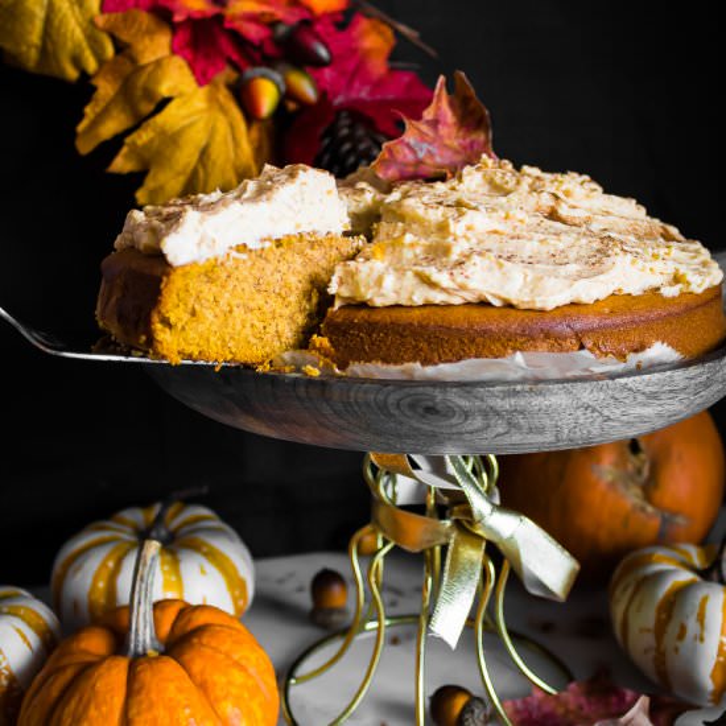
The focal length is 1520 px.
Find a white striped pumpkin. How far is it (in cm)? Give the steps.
Position in the image: (178, 565)
Opposite edges: (52, 576), (247, 552)
Size in pixels = √((247 - 52)² + (576 - 552)²) = 196 px
True size ≈ 9.0 cm
Depth = focal length · true size / size in pixels = 1520 · 9.0 / 196 = 69.8 cm
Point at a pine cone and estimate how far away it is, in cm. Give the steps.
Position in the image: (349, 144)
Opposite edges: (320, 168), (371, 123)
Size in pixels = √((371 - 320)² + (168 - 123)²) = 68 px
True size ≈ 3.1 cm
Depth = focal length · true size / size in pixels = 1520 · 3.1 / 68 = 69.3 cm
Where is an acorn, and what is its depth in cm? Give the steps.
Position in the image: (329, 599)
Opposite edges: (326, 568), (330, 628)
Size in pixels = √((330 - 326)² + (628 - 568)²) = 60 px
True size ≈ 2.9 cm
Depth = focal length · true size / size in pixels = 1520 · 2.9 / 60 = 73.5 cm
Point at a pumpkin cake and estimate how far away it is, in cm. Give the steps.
Position in the image: (226, 271)
Opposite edges: (99, 321), (347, 218)
Size in pixels = √((347 - 99)² + (321 - 218)²) = 269 px
True size ≈ 9.9 cm
Depth = focal length · true size / size in pixels = 1520 · 9.9 / 269 = 55.9 cm
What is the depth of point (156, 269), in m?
0.543
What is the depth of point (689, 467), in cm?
73.7
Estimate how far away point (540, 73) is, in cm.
78.1
